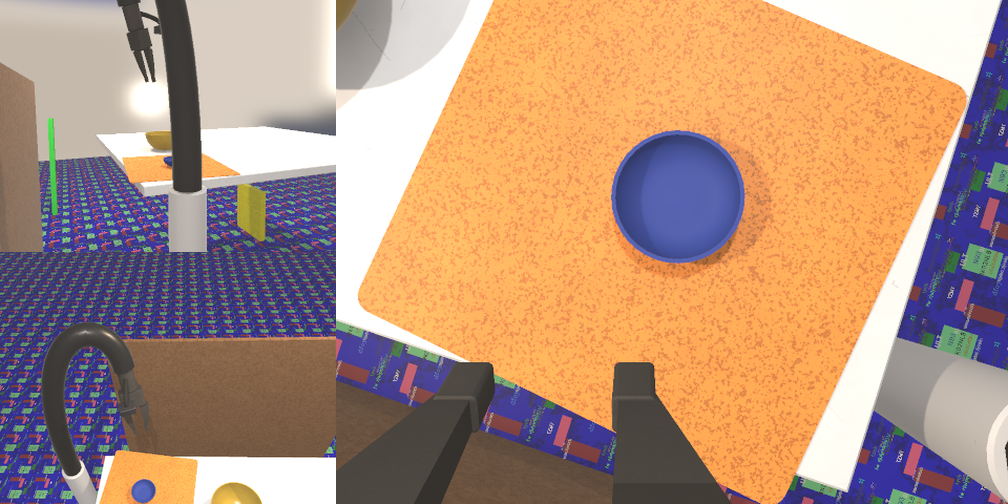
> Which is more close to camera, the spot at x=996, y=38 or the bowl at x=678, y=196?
the bowl at x=678, y=196
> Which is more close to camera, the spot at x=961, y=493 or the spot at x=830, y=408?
the spot at x=830, y=408
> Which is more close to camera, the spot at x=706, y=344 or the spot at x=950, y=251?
the spot at x=706, y=344
